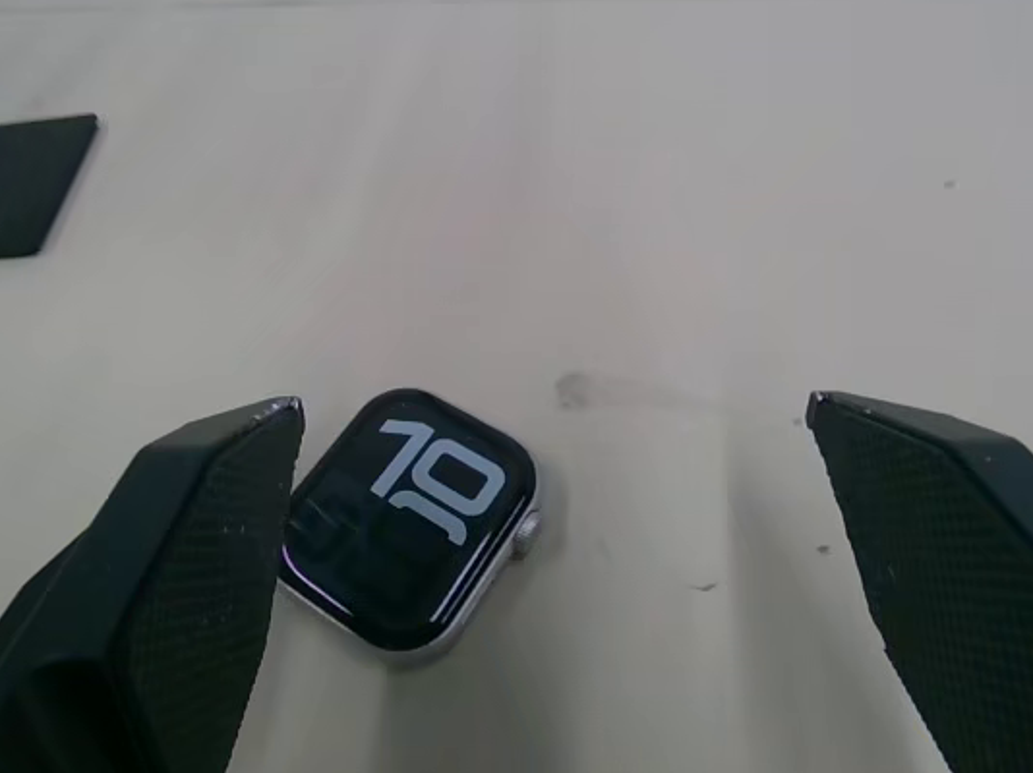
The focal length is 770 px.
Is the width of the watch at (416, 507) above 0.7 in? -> Yes
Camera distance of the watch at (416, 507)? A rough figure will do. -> Roughly 5 in from the viewpoint.
